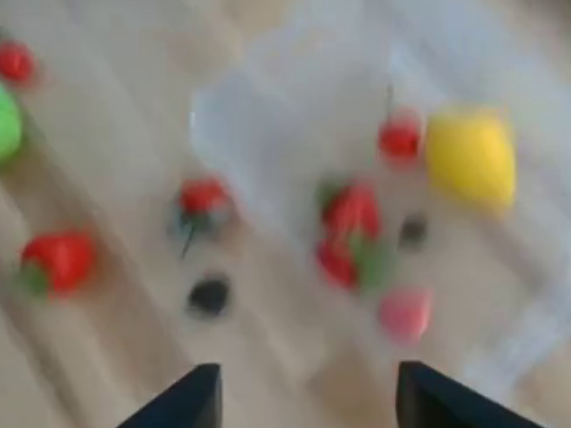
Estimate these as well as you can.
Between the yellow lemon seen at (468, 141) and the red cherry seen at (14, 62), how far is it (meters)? 0.296
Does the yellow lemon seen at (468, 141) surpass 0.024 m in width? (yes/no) Yes
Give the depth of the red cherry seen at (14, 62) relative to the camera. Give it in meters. 0.381
